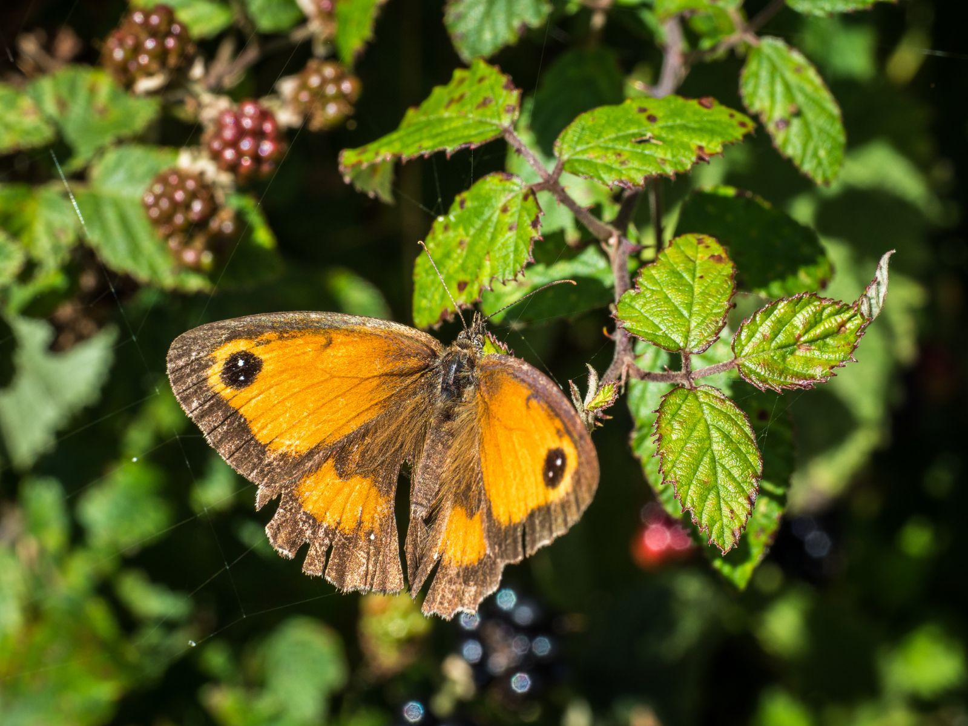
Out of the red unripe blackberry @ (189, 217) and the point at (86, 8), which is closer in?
the red unripe blackberry @ (189, 217)
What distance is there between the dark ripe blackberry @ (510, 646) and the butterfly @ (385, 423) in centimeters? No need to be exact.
5 cm
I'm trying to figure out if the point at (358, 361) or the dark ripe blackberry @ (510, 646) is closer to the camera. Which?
the point at (358, 361)
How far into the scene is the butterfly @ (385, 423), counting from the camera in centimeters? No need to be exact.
12 cm
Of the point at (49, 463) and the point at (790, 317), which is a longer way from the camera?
the point at (49, 463)
